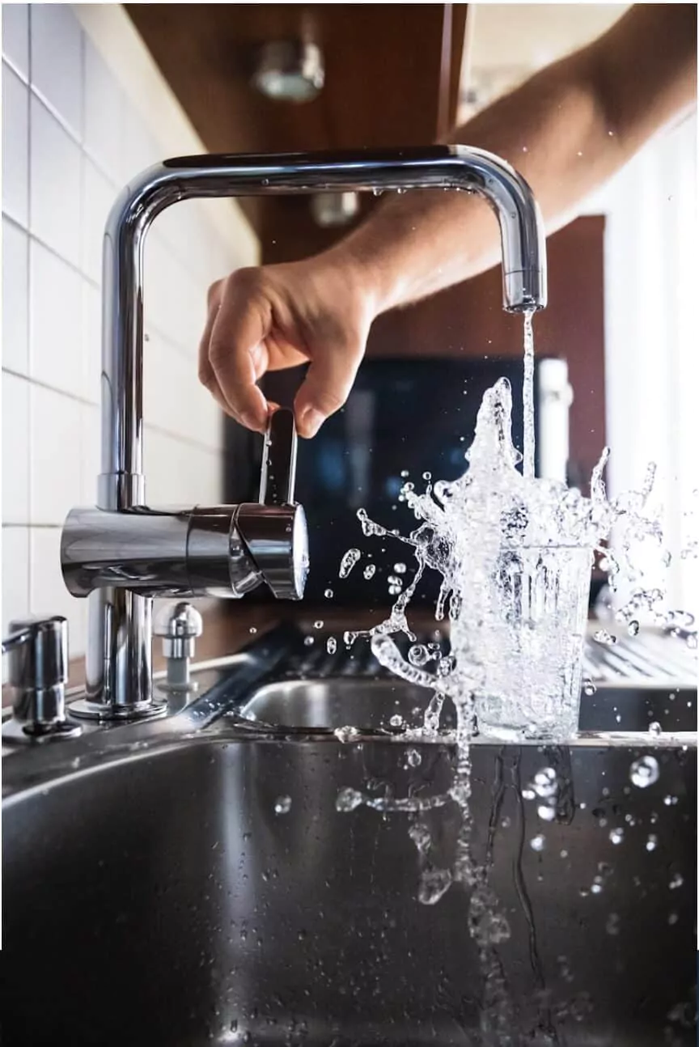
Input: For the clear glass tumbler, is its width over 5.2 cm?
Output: Yes.
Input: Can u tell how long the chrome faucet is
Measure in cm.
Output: 32.6 cm.
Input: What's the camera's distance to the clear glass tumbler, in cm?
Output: 74.5 cm.
